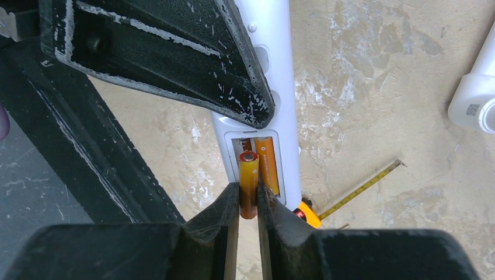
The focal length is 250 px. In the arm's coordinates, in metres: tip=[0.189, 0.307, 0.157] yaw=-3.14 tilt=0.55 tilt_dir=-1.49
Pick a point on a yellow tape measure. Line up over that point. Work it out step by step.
Yellow tape measure: pixel (397, 163)
Where the gripper would land: (255, 134)
Offset right in the image ≈ 0.159 m
Offset up in the image ≈ -0.029 m
Image right, in the arm's axes = (cos(yaw), sin(yaw)) = (cos(-3.14), sin(-3.14)) = (-1.000, -0.002)
Image up, in the arm's axes = (-sin(yaw), cos(yaw)) = (0.002, -1.000)
Move = offset right × image right + offset up × image up = 0.159 × (-1.000, -0.002) + (-0.029) × (0.002, -1.000) = (-0.159, 0.029) m
Goal = tip + move = (0.189, 0.307) + (-0.159, 0.029) = (0.030, 0.336) m
Distance to move = √((-0.159)² + 0.029²) = 0.162 m
Lined up before moving (within 0.02 m)? 0.162 ≥ 0.02, so no
